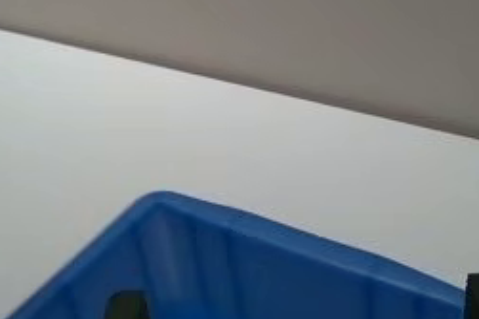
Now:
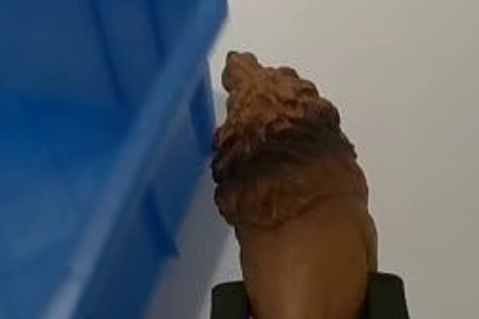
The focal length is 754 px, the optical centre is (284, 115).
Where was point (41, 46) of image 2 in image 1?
[315, 316]
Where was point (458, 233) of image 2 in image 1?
out of view
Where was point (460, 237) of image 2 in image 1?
out of view
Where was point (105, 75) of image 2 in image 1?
out of view
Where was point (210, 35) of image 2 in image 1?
out of view
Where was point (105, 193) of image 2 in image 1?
out of view
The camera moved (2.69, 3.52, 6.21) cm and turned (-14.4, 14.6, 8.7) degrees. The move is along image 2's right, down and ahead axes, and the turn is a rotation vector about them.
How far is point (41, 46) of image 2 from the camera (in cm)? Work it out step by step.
Same point in image 1: (315, 316)
Lens distortion: small
Without the rotation = (315, 316) rotated by (14.4, -14.6, -8.7) degrees = (138, 131)
Shift in x = 138 − 41 = 97 px
Pixels from centre = 138 − 284 = -146 px
Depth = (focal length × move right − pixels from centre × move ahead) / shift = (754 × 2.69 − (-146) × 6.21) / 97 = (2028.26 − (-906.66)) / 97 = 2934.92 / 97 = 30.3 cm
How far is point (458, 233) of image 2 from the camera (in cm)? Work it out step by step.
Same point in image 1: out of view, so can't triangulate
Depth ≈ 27.5 cm
